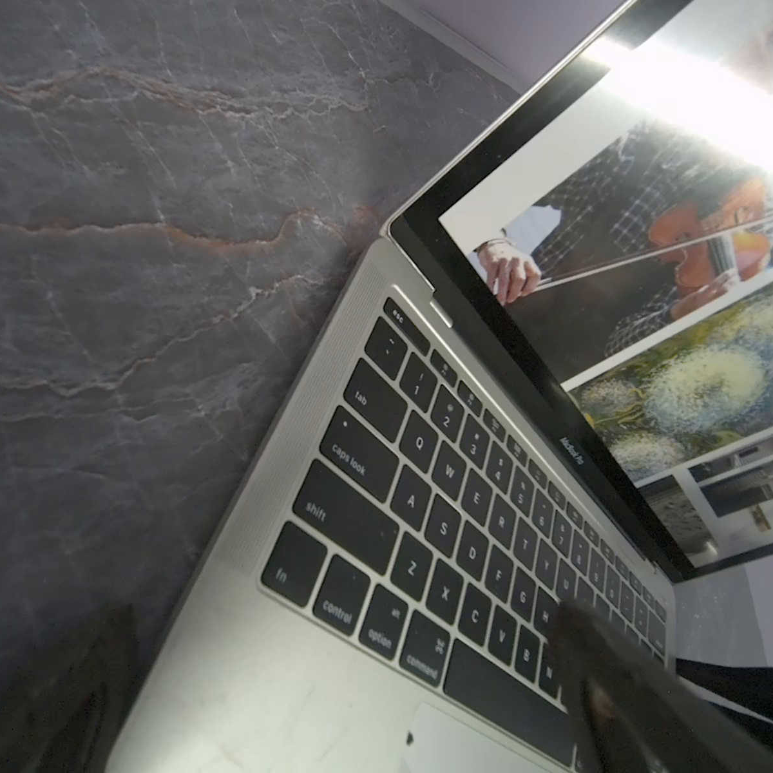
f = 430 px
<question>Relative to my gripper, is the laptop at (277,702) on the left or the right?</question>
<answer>left</answer>
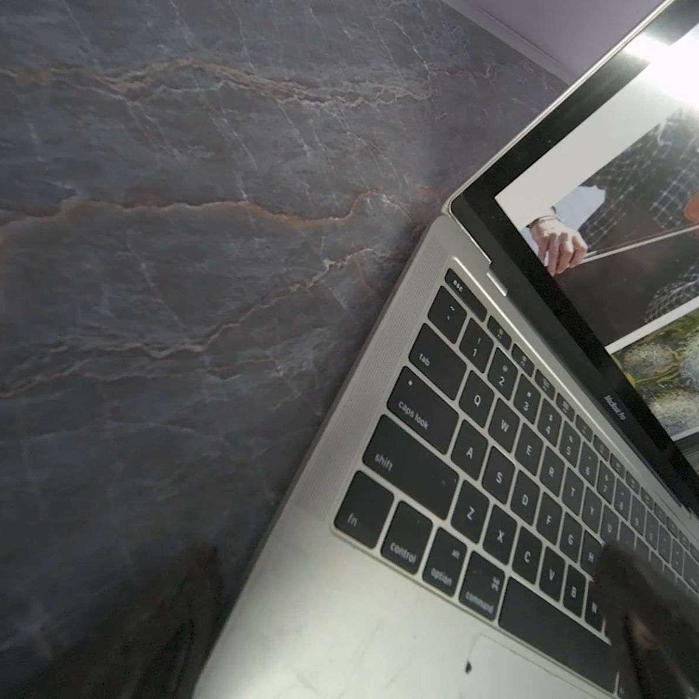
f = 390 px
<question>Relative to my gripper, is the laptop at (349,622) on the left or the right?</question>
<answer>left</answer>
